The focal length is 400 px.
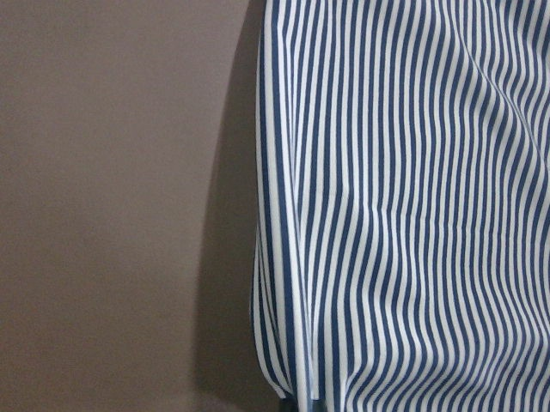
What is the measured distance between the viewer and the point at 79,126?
167 mm

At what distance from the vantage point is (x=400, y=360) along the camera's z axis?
0.604 ft

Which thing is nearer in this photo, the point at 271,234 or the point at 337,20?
the point at 271,234

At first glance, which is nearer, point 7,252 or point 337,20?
point 7,252

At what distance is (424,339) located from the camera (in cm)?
19.4

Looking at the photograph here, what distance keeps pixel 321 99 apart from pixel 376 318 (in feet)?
0.36

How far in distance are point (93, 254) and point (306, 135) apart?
10.9 centimetres

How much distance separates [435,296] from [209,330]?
115 millimetres

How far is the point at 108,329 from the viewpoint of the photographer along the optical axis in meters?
0.16

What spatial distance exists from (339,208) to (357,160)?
2.8 centimetres

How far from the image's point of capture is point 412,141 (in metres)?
0.21

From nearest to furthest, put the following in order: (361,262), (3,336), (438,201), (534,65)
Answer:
(3,336)
(361,262)
(438,201)
(534,65)

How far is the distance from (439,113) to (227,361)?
170mm

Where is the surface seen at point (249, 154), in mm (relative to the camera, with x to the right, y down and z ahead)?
(-12, -26, 188)

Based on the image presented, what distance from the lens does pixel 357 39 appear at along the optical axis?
0.687 ft

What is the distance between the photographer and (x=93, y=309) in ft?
0.53

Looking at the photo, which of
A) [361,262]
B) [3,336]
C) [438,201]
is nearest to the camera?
[3,336]

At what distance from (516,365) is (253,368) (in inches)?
5.70

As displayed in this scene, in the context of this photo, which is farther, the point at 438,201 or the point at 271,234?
the point at 438,201

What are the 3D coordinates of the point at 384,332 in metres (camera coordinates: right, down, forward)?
(0.051, 0.058, 0.186)

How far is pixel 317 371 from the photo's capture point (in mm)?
172

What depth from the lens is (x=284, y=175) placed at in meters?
0.16

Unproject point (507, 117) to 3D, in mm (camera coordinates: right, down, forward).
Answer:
(132, -52, 227)
